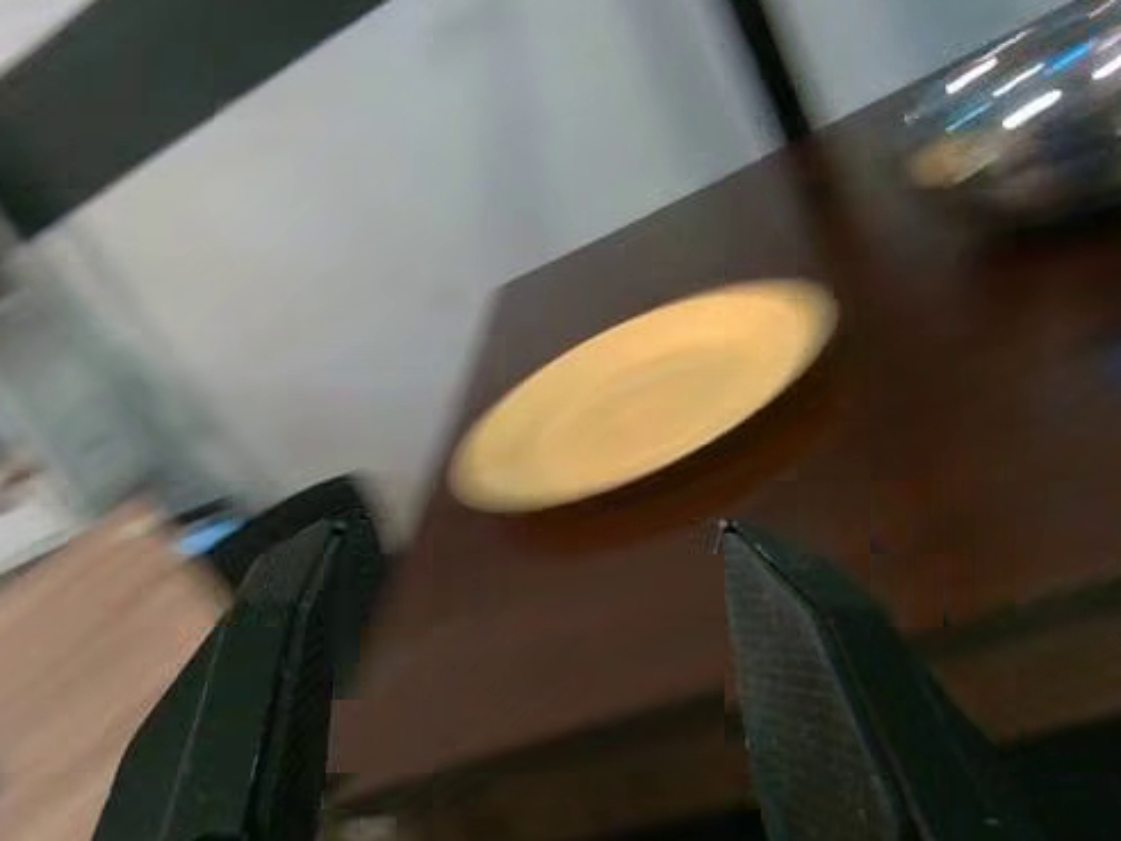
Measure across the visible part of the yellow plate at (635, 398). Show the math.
Actual size ≈ 23.3 cm
Opposite edges: (454, 489), (832, 300)
Size in the image = √((832 - 454)² + (489 - 300)²) = 423 px
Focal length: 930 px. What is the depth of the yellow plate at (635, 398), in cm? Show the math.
Distance = focal length · actual size / size in the image = 930 · 23.3 / 423 = 51.2 cm
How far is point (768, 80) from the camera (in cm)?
91.7
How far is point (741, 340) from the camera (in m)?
0.50
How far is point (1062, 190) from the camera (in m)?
0.41
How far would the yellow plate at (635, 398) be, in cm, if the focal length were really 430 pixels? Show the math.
Distance = focal length · actual size / size in the image = 430 · 23.3 / 423 = 23.7 cm
